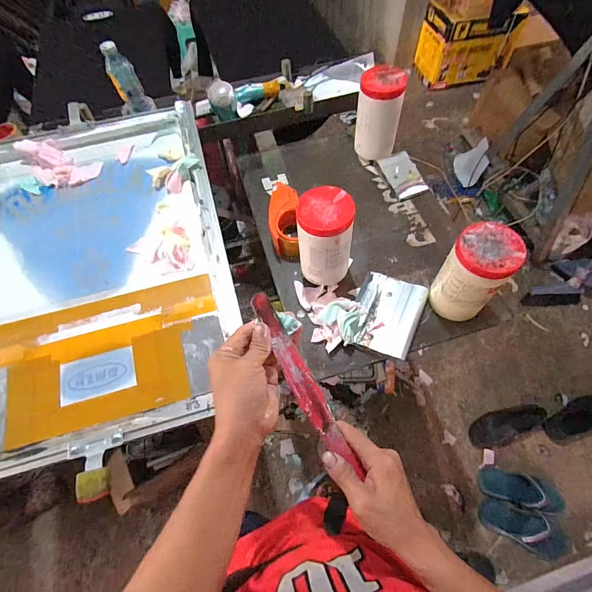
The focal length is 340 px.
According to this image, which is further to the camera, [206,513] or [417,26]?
[417,26]

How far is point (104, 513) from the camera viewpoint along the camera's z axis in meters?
1.228

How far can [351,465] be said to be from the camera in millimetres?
358

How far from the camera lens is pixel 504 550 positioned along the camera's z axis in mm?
1117

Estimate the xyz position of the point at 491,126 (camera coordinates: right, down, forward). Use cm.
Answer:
(106.9, -92.1, 186.8)

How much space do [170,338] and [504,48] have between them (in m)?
2.647

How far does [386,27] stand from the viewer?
225.2 cm

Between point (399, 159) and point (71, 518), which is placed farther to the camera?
point (71, 518)

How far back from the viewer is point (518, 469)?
1241mm

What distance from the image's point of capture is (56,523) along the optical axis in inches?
48.75

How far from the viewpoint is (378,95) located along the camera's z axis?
71.4 cm

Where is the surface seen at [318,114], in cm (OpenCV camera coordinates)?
(6.4, -51.4, 98.3)

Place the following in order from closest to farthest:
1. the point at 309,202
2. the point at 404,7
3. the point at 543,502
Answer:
the point at 309,202 → the point at 543,502 → the point at 404,7

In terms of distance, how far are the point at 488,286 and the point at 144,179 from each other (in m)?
0.721

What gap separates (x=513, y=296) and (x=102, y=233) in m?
1.655

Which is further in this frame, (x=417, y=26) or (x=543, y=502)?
(x=417, y=26)

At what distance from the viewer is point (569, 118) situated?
134.4 cm

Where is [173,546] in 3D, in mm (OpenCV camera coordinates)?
(-112, 230, 309)

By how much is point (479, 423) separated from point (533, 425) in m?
0.202

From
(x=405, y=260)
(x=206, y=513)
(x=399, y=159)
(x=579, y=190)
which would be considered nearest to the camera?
(x=206, y=513)

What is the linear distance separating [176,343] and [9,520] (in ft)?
4.139

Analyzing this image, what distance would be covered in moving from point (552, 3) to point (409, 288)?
4.824 ft

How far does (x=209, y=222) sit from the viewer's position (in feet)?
2.303
